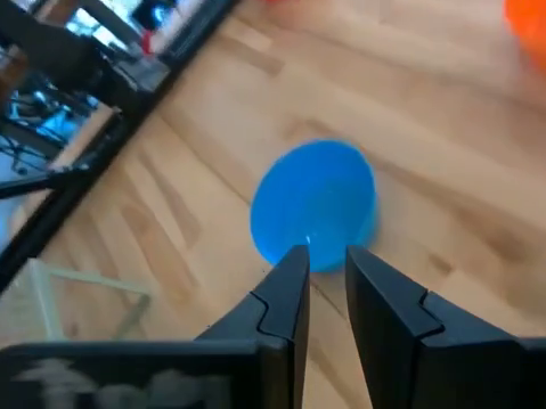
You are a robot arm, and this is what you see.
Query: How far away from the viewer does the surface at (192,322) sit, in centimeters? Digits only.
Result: 39.6
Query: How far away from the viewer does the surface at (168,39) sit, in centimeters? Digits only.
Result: 66.4
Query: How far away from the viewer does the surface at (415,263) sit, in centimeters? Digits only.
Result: 28.7
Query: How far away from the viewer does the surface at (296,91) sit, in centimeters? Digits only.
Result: 44.6
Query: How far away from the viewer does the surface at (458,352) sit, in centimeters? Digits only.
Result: 4.9
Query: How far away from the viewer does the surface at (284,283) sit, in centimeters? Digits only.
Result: 8.0
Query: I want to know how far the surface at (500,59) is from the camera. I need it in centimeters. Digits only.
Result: 31.0
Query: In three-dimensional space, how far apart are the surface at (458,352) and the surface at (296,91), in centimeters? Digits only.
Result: 42.6
